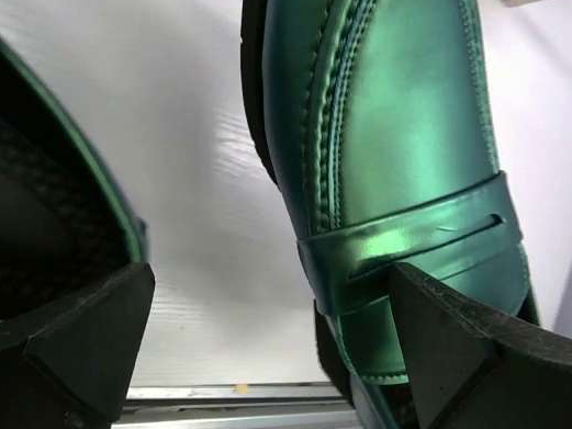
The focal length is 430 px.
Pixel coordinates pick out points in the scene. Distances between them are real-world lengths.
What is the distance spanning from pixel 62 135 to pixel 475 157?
15.2 cm

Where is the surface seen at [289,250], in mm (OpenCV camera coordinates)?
(3, 29, 345)

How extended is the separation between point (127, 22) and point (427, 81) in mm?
185

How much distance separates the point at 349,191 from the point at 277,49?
49mm

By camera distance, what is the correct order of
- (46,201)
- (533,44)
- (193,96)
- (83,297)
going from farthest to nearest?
(533,44)
(193,96)
(46,201)
(83,297)

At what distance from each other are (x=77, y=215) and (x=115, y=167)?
0.052m

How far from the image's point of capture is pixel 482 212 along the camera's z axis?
15.1cm

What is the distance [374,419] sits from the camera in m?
0.173

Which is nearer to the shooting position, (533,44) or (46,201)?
(46,201)

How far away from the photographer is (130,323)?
0.427 feet

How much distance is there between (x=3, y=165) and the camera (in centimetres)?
19.3

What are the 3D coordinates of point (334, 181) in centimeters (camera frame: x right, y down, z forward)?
(1.5, -1.0, 13.8)

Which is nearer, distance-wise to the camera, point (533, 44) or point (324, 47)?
point (324, 47)

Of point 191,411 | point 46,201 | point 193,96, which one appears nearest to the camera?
point 46,201

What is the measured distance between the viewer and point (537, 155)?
0.563 m

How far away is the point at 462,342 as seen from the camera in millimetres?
89

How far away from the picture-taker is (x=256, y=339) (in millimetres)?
341

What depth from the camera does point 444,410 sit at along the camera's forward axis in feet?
0.327

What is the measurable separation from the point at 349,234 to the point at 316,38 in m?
0.060

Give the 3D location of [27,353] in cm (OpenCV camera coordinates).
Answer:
(-4.8, 2.6, 7.9)

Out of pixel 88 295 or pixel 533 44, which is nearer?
pixel 88 295

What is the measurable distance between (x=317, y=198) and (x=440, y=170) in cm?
4.3

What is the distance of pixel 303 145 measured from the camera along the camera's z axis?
0.136 meters
